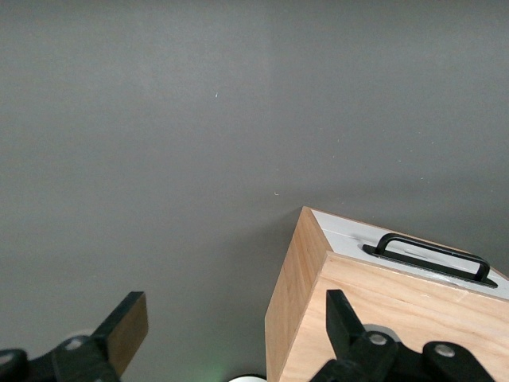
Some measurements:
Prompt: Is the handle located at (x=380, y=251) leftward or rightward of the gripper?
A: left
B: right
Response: B

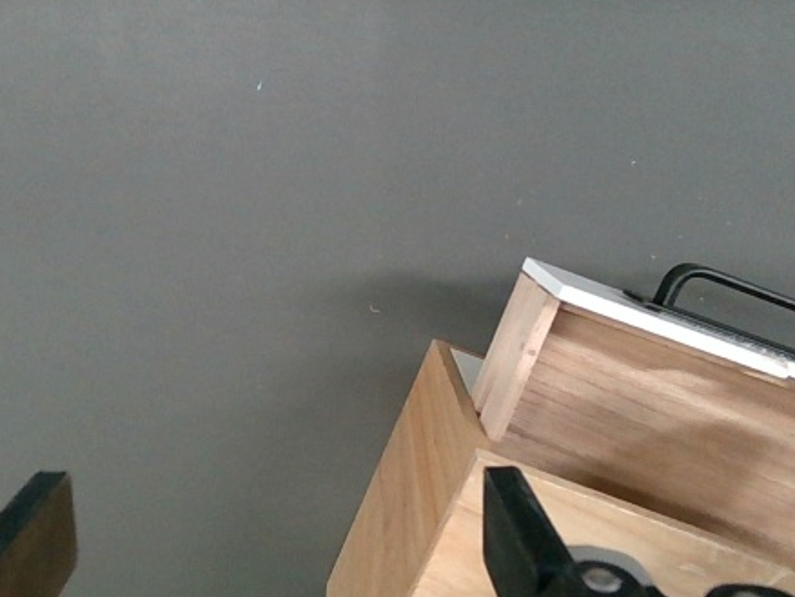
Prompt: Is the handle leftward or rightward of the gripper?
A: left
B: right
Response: B

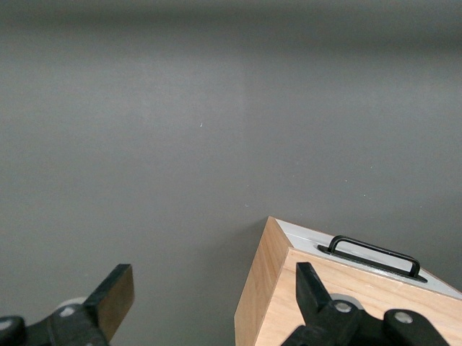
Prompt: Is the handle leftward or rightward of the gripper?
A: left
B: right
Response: B

